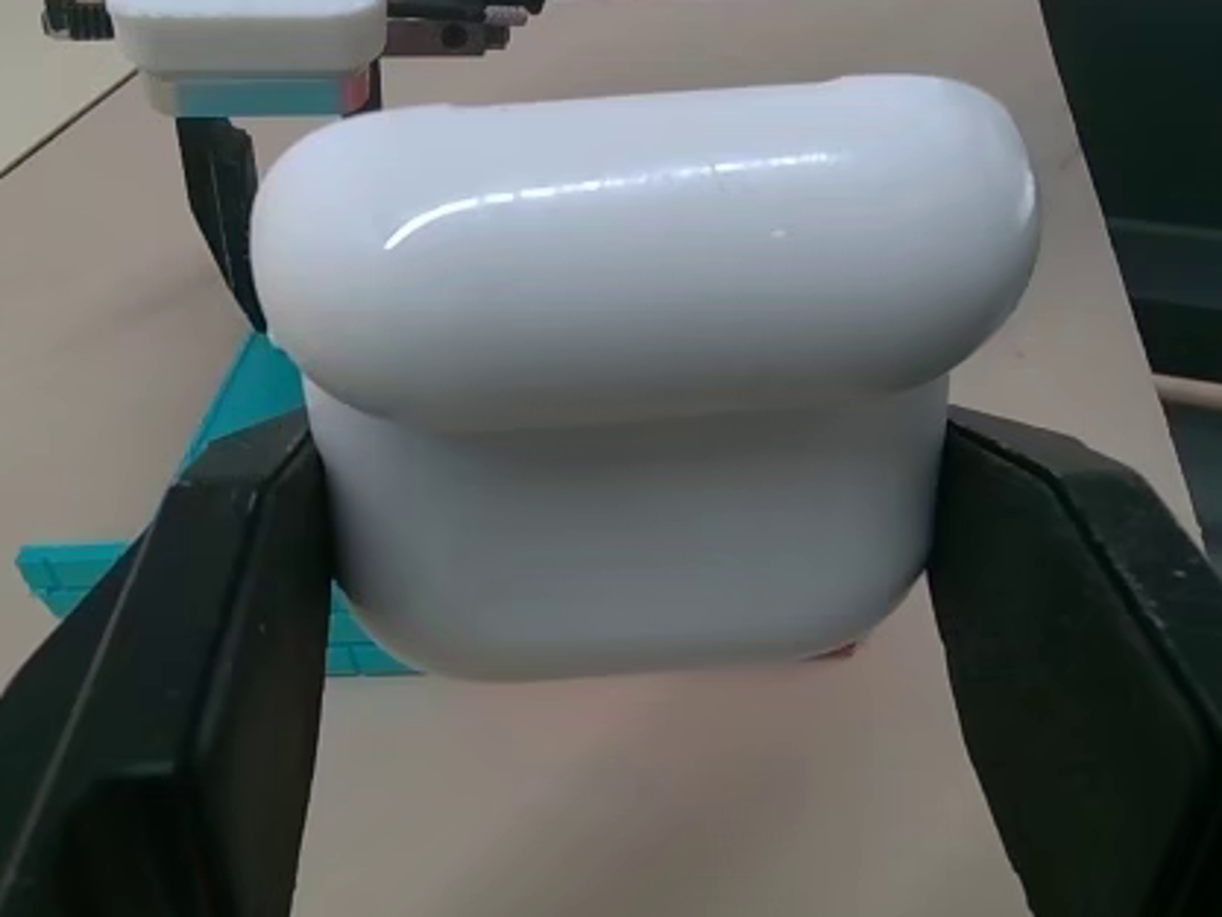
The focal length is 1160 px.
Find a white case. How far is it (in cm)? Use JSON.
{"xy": [649, 367], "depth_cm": 7.4}
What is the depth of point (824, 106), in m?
0.075
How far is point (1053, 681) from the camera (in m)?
0.073
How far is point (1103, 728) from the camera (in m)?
0.067
